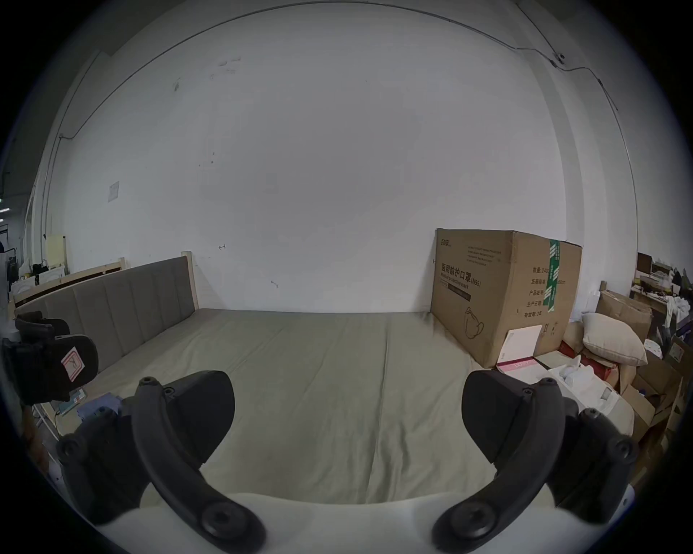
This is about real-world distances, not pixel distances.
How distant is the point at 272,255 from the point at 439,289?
0.947m

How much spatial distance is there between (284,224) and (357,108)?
797 mm

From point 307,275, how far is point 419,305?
2.239 feet

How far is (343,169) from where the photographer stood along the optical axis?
39.35 inches

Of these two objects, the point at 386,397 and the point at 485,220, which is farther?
the point at 485,220

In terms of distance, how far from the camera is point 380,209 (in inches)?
41.44

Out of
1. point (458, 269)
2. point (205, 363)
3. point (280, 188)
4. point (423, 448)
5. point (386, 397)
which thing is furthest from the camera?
point (280, 188)

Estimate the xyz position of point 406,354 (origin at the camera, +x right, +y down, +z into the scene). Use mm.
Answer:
(228, 294, 727)

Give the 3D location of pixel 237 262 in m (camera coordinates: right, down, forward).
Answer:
(-0.642, -0.087, 1.104)

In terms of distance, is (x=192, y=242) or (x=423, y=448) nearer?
(x=423, y=448)

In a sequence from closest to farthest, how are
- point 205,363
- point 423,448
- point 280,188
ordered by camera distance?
point 423,448 < point 205,363 < point 280,188

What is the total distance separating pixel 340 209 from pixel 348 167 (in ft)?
0.770

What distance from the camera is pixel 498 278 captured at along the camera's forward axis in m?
0.578

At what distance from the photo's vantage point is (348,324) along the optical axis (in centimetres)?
99.8

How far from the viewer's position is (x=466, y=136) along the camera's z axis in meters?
0.928

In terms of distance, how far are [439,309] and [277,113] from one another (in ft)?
4.801

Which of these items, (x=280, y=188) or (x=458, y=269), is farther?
(x=280, y=188)

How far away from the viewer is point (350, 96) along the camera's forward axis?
88.4 centimetres

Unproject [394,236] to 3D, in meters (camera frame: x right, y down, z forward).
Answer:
(0.263, -0.222, 1.087)

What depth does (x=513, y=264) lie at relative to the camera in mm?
513

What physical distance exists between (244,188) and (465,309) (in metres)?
1.291

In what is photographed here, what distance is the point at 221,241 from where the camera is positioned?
1073 millimetres

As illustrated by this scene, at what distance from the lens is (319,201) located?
1.038 meters
